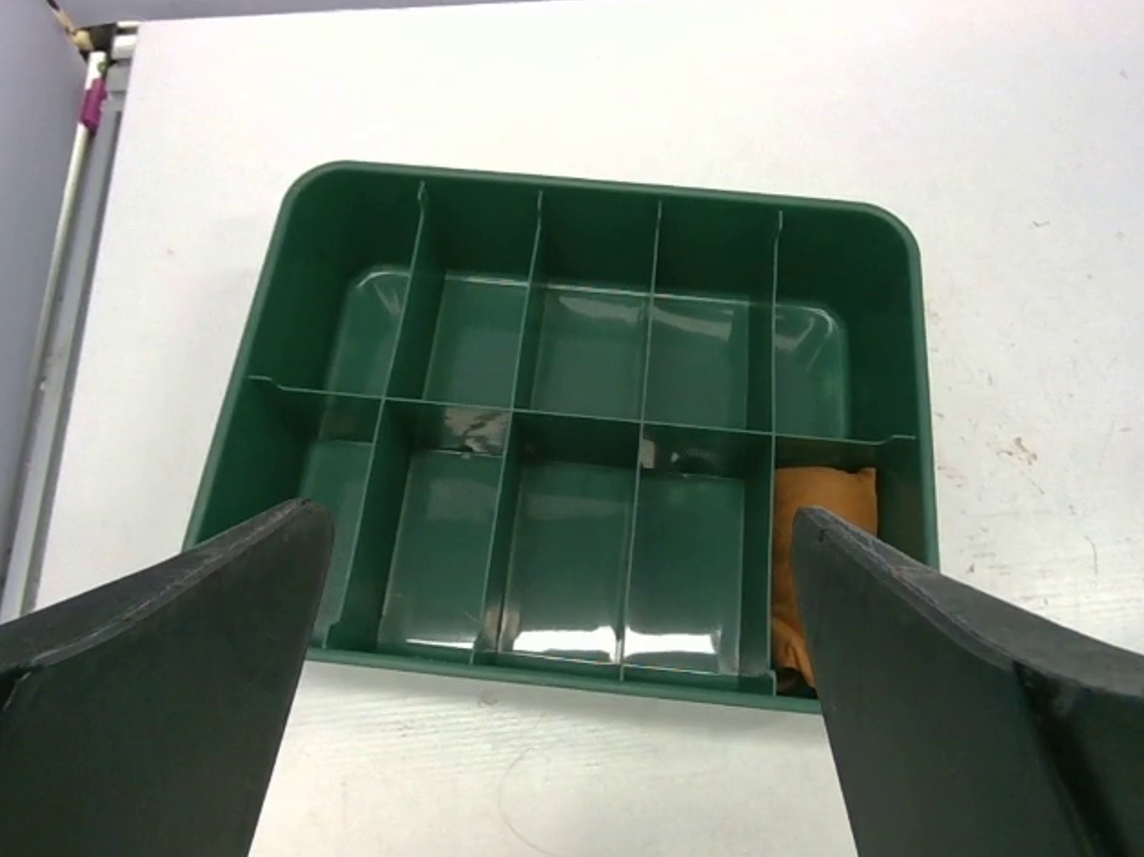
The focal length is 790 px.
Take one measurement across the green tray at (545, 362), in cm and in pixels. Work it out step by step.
Physical size ≈ 31.3 cm
Opposite edges: (224, 402), (933, 466)
Size in the image = √((933 - 224)² + (466 - 402)²) = 712 px
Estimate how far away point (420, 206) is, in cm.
40.3
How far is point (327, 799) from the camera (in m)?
0.362
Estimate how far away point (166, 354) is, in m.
0.447
